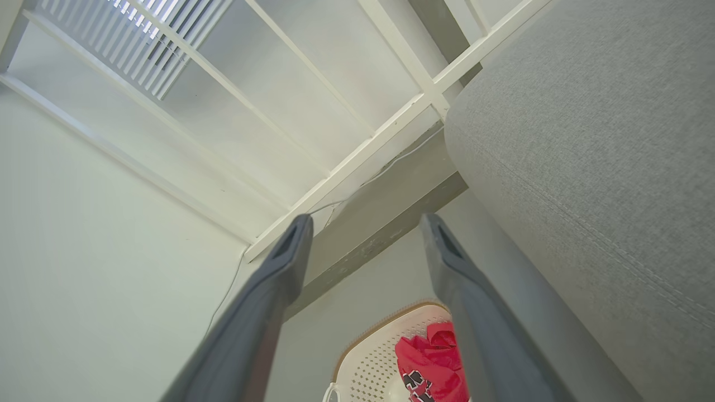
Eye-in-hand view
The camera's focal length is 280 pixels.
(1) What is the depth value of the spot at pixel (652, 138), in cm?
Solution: 18.5 cm
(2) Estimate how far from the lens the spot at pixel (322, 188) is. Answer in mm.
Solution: 886 mm
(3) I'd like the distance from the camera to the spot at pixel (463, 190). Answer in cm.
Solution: 76.9 cm
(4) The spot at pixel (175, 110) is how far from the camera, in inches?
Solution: 36.4 in
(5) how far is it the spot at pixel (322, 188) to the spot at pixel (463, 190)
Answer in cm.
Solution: 42.8 cm
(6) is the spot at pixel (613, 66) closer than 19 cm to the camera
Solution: no
